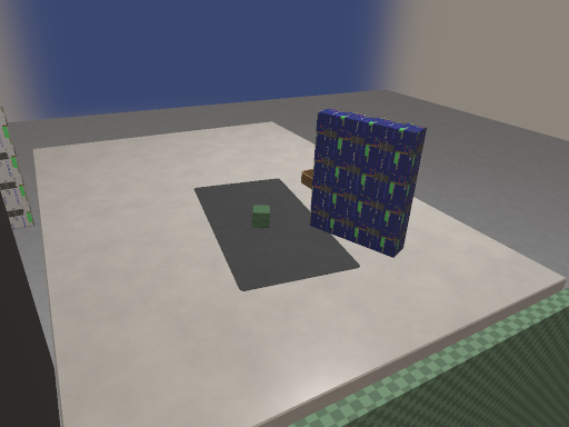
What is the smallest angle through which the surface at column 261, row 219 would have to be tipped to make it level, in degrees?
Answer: Roughly 90 deg
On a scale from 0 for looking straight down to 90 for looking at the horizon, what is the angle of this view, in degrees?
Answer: Roughly 63 deg
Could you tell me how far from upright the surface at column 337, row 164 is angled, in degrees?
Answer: Roughly 0 deg
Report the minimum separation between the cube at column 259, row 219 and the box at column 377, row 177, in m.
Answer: Roughly 0.083 m
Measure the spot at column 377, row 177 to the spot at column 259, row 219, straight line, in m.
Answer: Roughly 0.255 m
